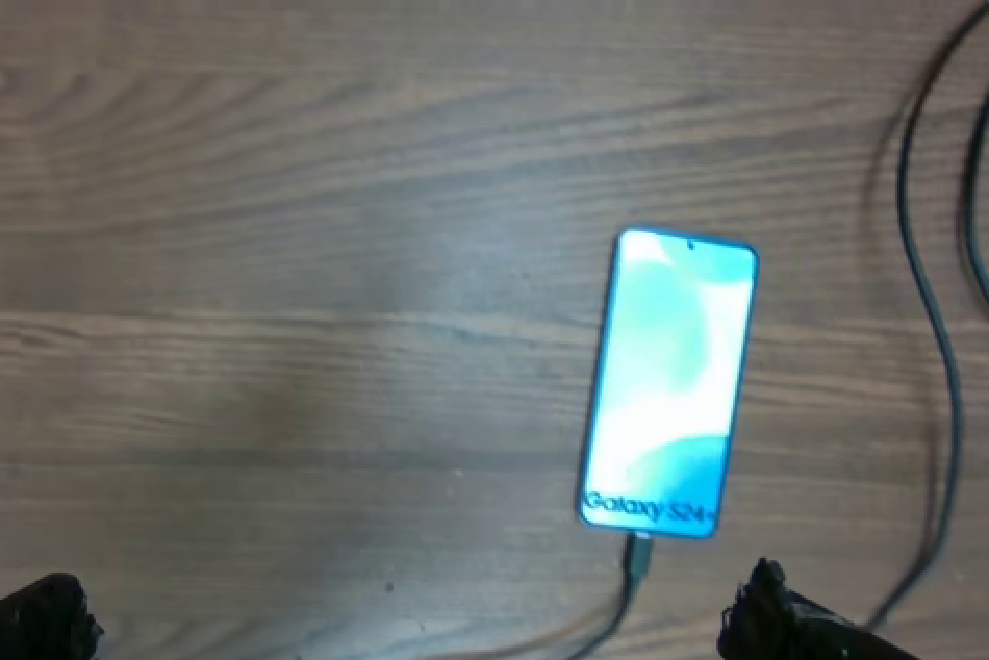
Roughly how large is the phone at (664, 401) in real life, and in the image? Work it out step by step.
True size ≈ 15.7 cm
Edges: (645, 531), (690, 236)
Size in the image = √((690 - 645)² + (531 - 236)²) = 298 px
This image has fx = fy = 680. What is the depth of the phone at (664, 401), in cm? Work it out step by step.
Distance from the camera = focal length × true size / size in the image = 680 × 15.7 / 298 = 35.8 cm
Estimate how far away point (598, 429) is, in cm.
35.7
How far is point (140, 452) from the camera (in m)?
0.35
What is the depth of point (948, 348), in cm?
35.7
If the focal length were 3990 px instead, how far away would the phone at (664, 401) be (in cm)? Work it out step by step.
Distance from the camera = focal length × true size / size in the image = 3990 × 15.7 / 298 = 210.2 cm
